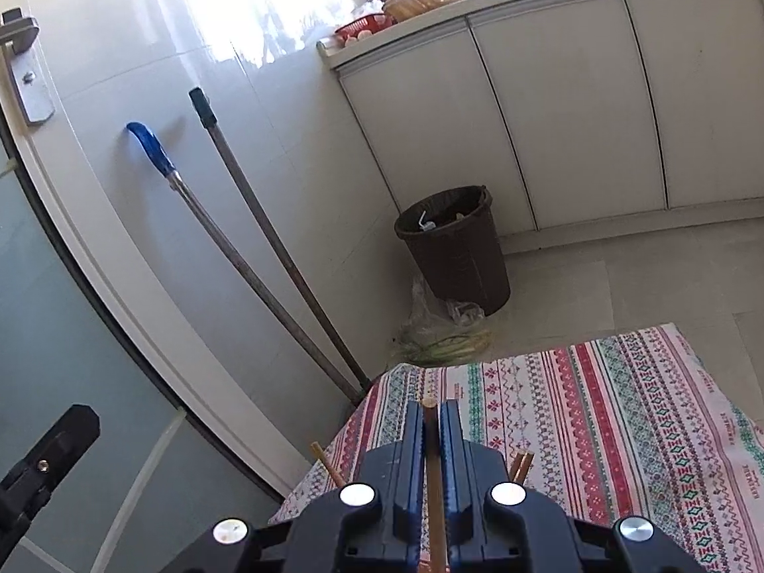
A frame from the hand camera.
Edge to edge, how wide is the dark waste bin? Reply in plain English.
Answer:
Something like 21.7cm.
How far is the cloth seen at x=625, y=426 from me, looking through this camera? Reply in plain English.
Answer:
That's 40.5cm.
